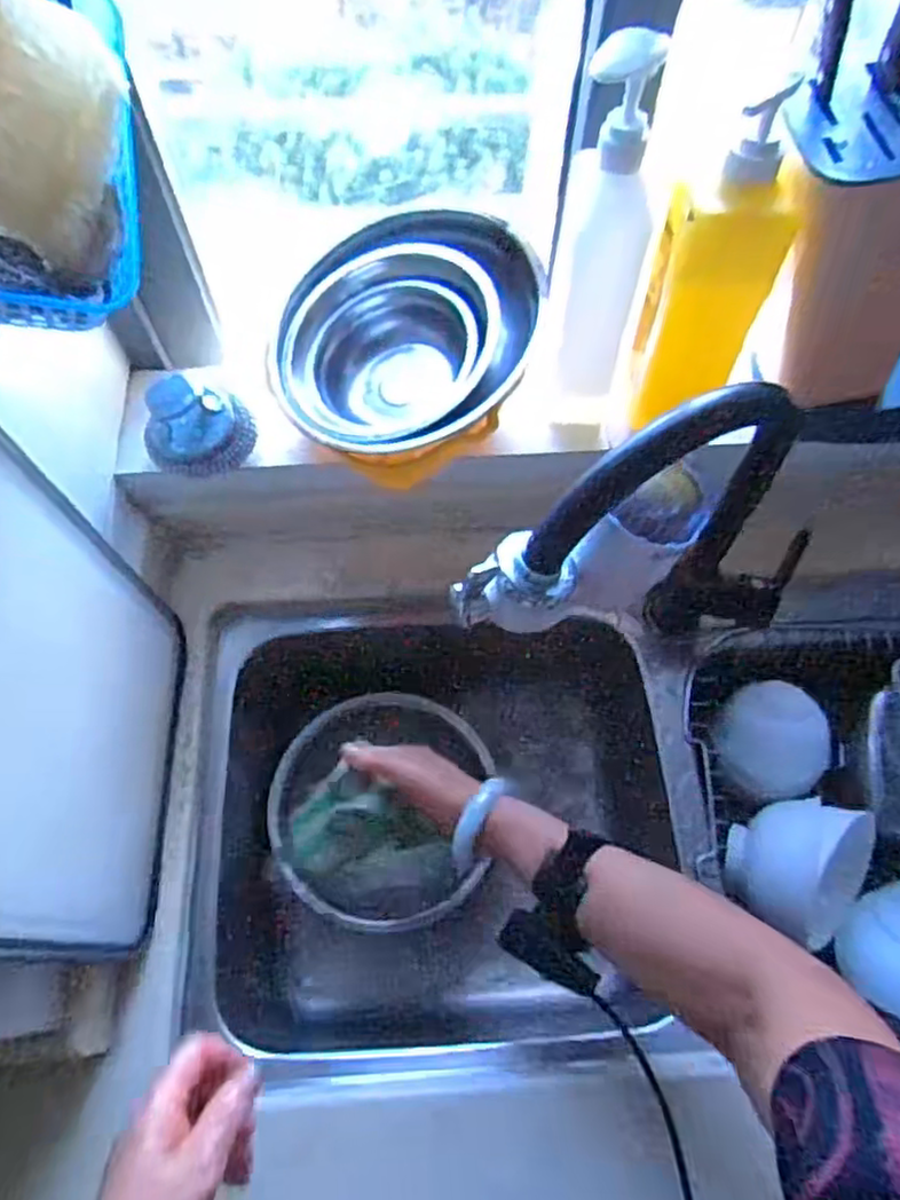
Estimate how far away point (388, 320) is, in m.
0.574
